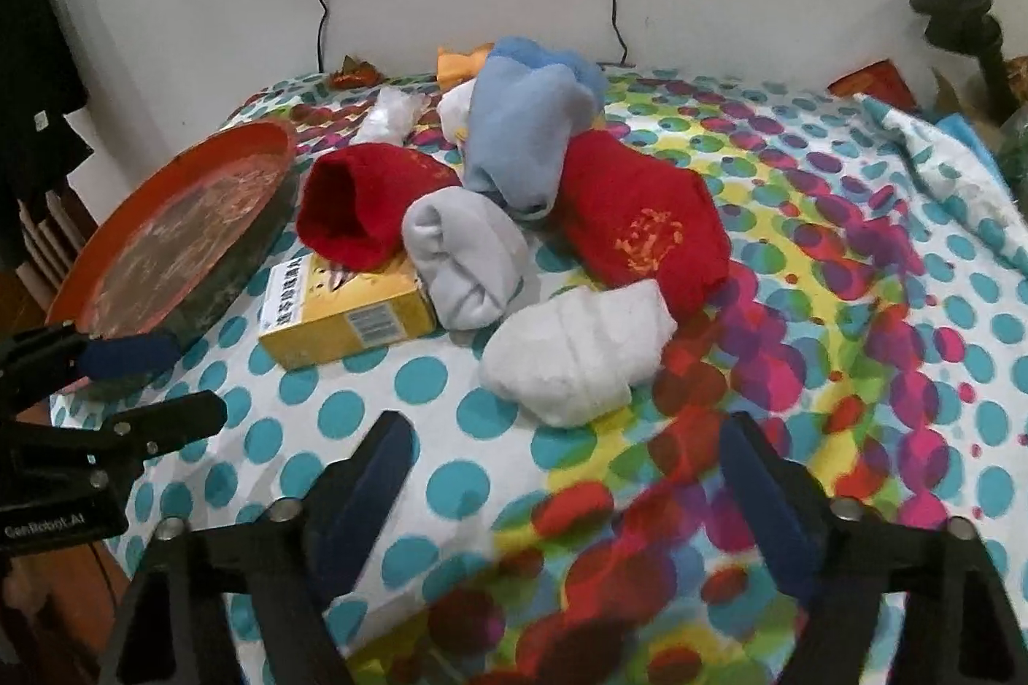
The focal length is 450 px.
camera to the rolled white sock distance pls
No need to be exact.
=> 6 inches
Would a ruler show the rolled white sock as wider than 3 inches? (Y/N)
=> N
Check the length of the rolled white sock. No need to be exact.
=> 3 inches
